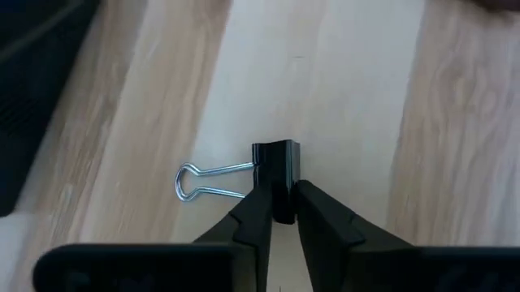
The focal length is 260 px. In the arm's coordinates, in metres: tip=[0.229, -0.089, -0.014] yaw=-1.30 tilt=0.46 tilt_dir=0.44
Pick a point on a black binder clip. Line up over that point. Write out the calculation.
Black binder clip: pixel (275, 175)
Going straight down, the gripper lands at: (286, 194)
Error right in the picture ≈ -0.004 m
Error up in the picture ≈ 0.008 m
Picture right, in the arm's axes = (cos(yaw), sin(yaw)) = (cos(-1.30), sin(-1.30)) = (0.267, -0.964)
Picture up, in the arm's axes = (-sin(yaw), cos(yaw)) = (0.964, 0.267)
Move = error right × picture right + error up × picture up = -0.004 × (0.267, -0.964) + 0.008 × (0.964, 0.267) = (0.007, 0.006) m
Target = tip + move = (0.229, -0.089) + (0.007, 0.006) = (0.236, -0.083) m
Length of the move = √(0.007² + 0.006²) = 0.009 m
Lined up already (within 0.02 m)? 0.009 < 0.02, so yes
